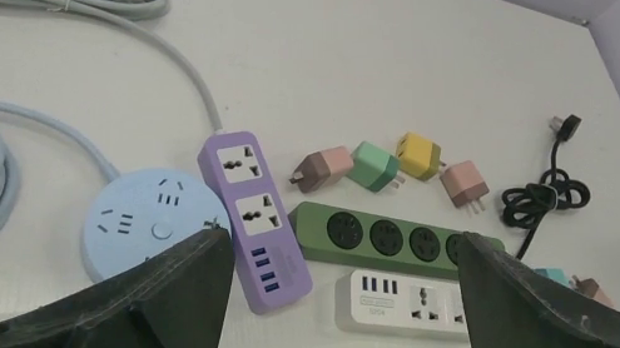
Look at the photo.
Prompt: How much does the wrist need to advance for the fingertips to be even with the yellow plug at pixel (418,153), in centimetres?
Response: 29 cm.

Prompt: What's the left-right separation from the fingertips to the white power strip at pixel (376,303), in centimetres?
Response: Right 2 cm.

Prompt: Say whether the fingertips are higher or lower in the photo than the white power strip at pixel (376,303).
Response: Higher.

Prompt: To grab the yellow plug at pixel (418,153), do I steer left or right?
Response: Right.

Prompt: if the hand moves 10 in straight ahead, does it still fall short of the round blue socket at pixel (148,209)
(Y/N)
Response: N.

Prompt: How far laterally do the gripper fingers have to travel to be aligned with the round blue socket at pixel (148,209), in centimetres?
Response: Left 16 cm.

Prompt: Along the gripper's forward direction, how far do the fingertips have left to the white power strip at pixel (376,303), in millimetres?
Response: 111 mm.

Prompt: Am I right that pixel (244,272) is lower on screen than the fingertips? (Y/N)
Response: Y.

